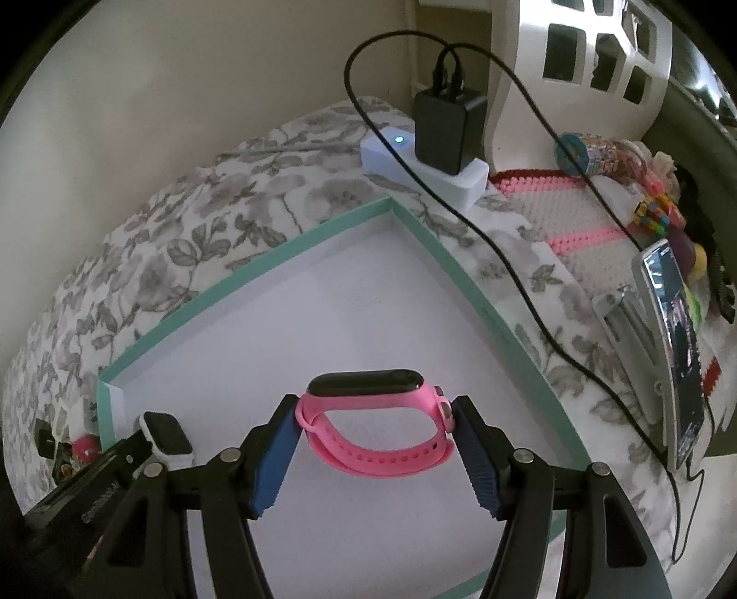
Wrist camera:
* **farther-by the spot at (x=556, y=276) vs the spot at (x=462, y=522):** 0.057 meters
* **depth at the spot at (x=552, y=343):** 0.158 meters
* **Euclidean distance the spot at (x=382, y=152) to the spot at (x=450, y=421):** 0.221 meters
